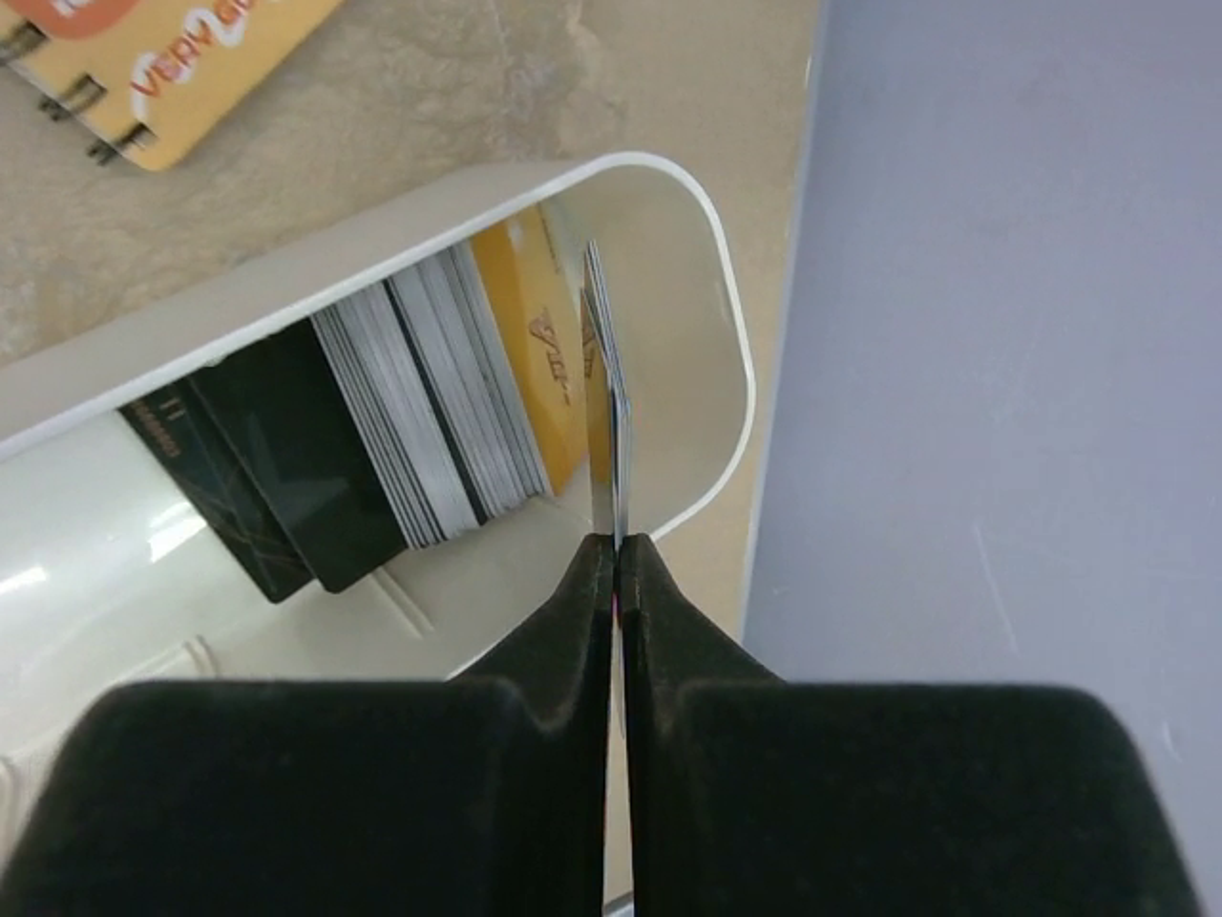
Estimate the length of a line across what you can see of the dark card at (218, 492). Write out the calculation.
Real size ≈ 1.7 cm
Endpoints: (197, 508), (245, 473)
Size in pixels = √((245 − 197)² + (508 − 473)²) = 59 px
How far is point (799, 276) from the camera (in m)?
0.382
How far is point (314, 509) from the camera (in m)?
0.216
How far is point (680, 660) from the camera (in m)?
0.085
